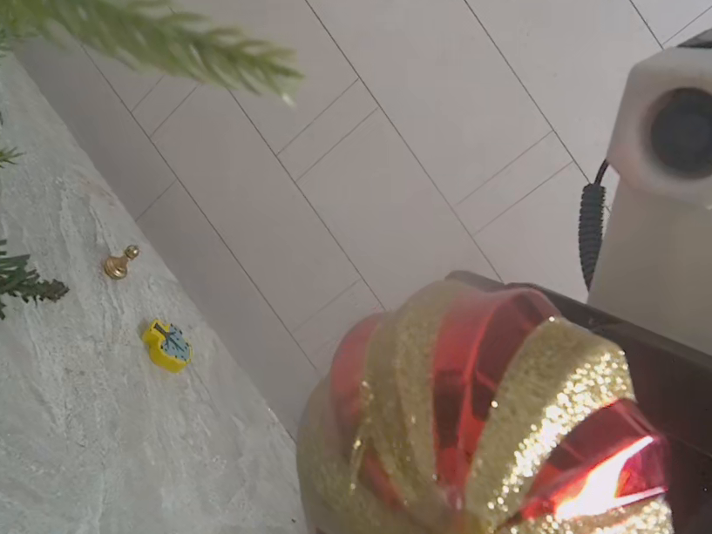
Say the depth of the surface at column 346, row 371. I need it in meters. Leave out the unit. 0.121
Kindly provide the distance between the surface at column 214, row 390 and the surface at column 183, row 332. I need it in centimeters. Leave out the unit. 7.0
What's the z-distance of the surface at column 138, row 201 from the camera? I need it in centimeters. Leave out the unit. 75.6
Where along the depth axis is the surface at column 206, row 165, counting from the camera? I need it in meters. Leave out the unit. 0.731
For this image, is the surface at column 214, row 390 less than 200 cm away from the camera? yes
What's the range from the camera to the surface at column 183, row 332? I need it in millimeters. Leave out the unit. 637
